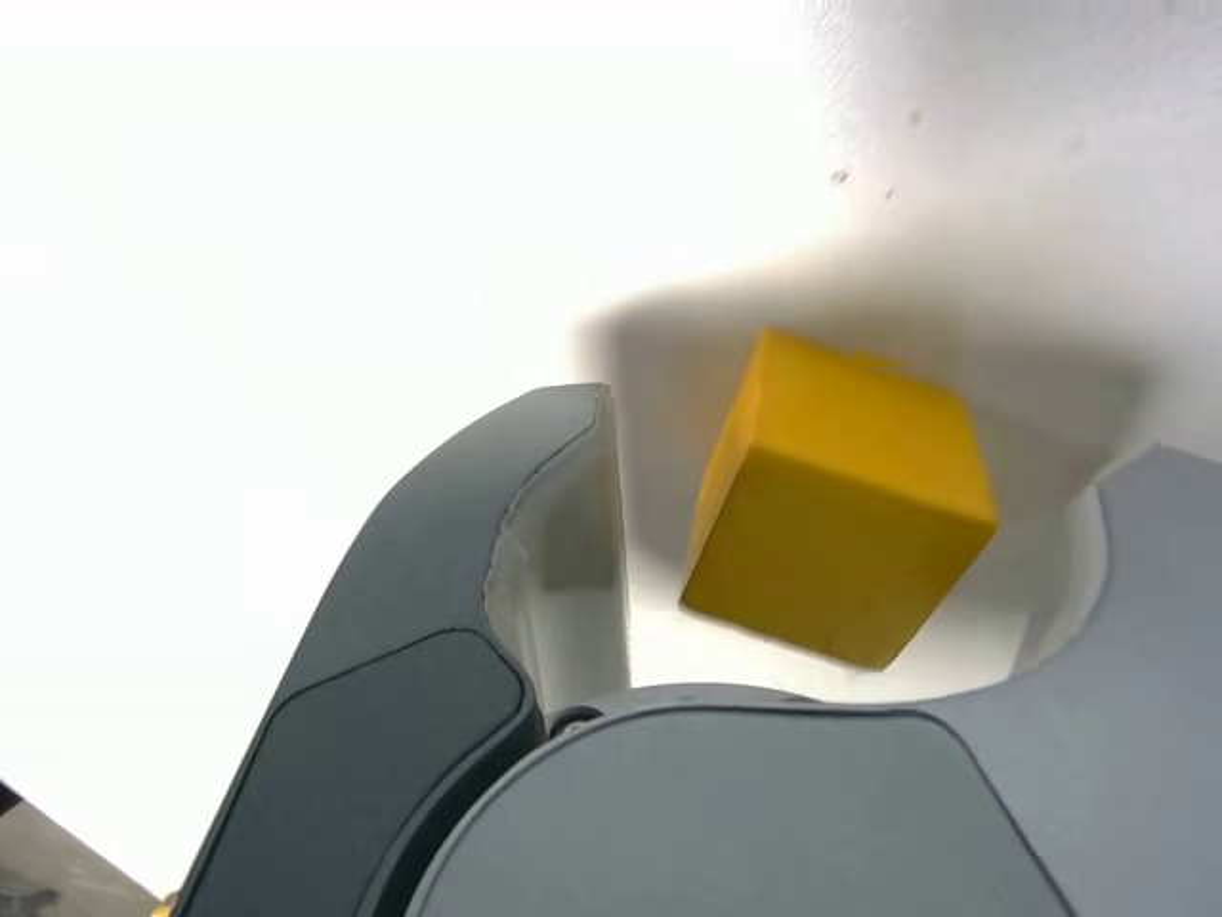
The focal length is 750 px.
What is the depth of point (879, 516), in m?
0.12
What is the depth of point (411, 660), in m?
0.07
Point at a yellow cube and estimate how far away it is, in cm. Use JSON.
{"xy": [846, 507], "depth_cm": 11.7}
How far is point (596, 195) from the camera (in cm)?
13.8
